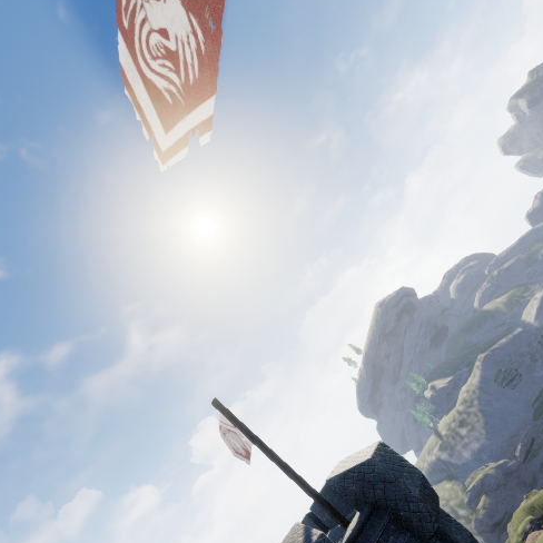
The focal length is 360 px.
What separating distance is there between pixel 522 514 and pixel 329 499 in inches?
2900

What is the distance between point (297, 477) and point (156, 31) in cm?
970

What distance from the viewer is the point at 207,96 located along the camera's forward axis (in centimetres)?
309

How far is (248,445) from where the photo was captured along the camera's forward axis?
34.3ft

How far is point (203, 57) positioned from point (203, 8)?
314mm

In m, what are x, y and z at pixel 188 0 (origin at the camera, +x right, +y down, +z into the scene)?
(-0.65, -2.09, 2.87)

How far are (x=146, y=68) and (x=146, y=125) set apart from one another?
0.52 m

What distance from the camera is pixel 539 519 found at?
2280 inches

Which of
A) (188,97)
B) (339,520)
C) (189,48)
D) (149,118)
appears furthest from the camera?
(339,520)

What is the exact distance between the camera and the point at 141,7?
10.5 ft

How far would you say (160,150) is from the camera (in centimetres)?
375

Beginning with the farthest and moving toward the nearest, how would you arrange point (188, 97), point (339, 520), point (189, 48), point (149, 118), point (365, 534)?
point (339, 520) > point (365, 534) > point (149, 118) > point (188, 97) > point (189, 48)

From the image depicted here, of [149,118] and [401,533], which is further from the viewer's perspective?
[401,533]

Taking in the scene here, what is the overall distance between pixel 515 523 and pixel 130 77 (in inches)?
3359

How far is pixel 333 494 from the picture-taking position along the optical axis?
10.1 m

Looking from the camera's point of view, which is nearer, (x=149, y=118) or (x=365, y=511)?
(x=149, y=118)

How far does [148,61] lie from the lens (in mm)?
3399

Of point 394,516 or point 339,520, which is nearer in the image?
point 394,516

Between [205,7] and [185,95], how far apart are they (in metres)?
0.68

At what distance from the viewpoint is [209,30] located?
2.85m

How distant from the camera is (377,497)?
780 centimetres

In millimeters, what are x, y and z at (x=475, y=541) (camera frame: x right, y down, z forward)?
(4523, 6028, 7742)

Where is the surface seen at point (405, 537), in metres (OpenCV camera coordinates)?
(2.84, 5.71, 7.39)
